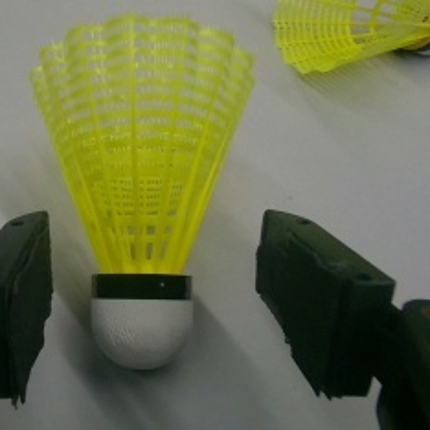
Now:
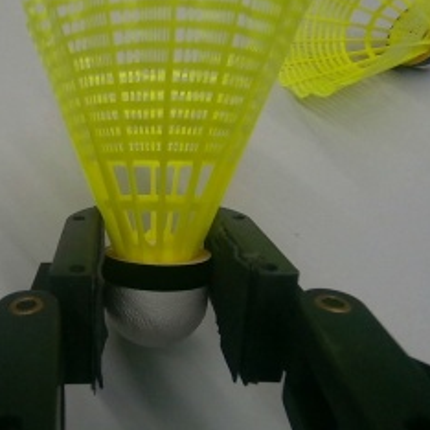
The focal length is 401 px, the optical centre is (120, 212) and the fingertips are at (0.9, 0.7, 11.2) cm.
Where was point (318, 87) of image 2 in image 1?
[320, 64]
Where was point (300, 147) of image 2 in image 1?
[299, 120]
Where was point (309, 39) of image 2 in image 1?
[315, 20]
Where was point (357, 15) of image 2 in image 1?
out of view
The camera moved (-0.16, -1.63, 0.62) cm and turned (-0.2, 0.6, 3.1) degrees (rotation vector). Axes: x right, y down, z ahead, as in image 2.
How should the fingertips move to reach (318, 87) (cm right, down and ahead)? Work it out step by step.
Match in image 1: (320, 64)
Lens distortion: small
With the camera's turn undone = (320, 64) rotated by (0.2, -0.6, -3.1) degrees = (307, 53)
Shift in y = 53 - 87 = -34 px
Pixels from centre = 53 - 212 = -159 px
Depth = (focal length * move down - pixels from centre * move ahead) / shift = (401 * (-1.63) - (-159) * 0.62) / (-34) = (-653.63 - (-98.58)) / (-34) = -555.05 / (-34) = 16.3 cm
Right of the camera = (x - centre x) * depth / focal length = (318 - 120) * 16.3 / 401 = 8.0 cm
Down from the camera = (y - centre y) * depth / focal length = (87 - 212) * 16.3 / 401 = -5.1 cm
Offset = (right, down, depth) - fingertips = (8.0, -5.1, 16.3) - (0.9, 0.7, 11.2) = (7.1, -5.8, 5.1) cm
Between the fingers? no
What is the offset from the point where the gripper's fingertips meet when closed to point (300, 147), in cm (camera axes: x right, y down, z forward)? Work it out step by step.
Match in image 1: (299, 120)
Lens distortion: small
With the camera's turn undone = (299, 120) rotated by (0.2, -0.6, -3.1) degrees = (289, 110)
Shift in y = 110 - 147 = -37 px
Pixels from centre = 110 - 212 = -102 px
Depth = (focal length * move down - pixels from centre * move ahead) / shift = (401 * (-1.63) - (-102) * 0.62) / (-37) = (-653.63 - (-63.24)) / (-37) = -590.39 / (-37) = 16.0 cm
Right of the camera = (x - centre x) * depth / focal length = (300 - 120) * 16.0 / 401 = 7.2 cm
Down from the camera = (y - centre y) * depth / focal length = (147 - 212) * 16.0 / 401 = -2.6 cm
Offset = (right, down, depth) - fingertips = (7.2, -2.6, 16.0) - (0.9, 0.7, 11.2) = (6.3, -3.3, 4.8) cm
Between the fingers? no
